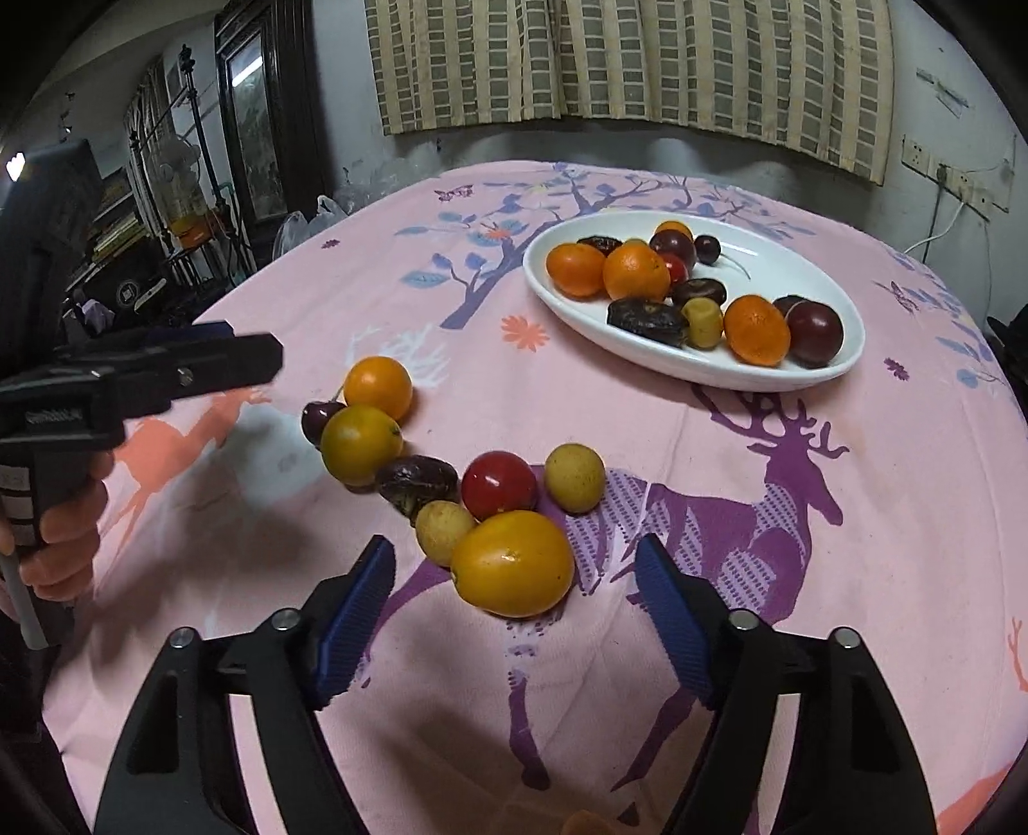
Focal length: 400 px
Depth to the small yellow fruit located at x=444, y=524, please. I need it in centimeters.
14 centimeters
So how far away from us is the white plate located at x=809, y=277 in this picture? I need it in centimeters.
25 centimeters
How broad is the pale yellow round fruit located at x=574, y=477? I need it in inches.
1 inch
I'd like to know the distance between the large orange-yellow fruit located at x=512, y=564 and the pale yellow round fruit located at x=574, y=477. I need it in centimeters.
5 centimeters
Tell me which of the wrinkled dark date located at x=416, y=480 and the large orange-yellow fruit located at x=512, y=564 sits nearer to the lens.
the large orange-yellow fruit
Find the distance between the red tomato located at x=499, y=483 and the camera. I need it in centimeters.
15 centimeters
